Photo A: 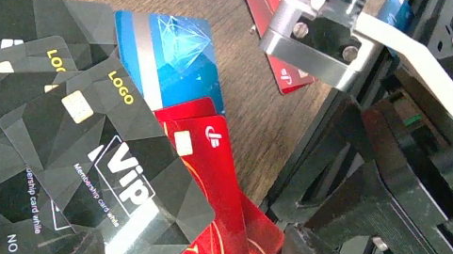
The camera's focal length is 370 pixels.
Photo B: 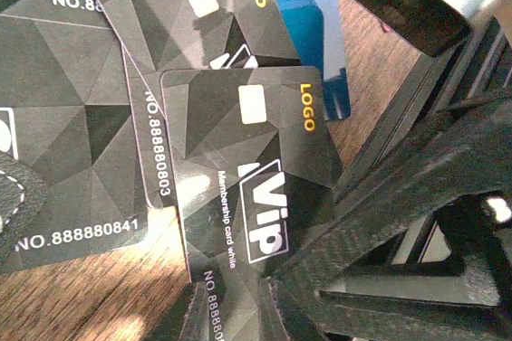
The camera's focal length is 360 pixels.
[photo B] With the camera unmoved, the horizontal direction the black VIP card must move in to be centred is right.
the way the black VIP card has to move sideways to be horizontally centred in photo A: right.
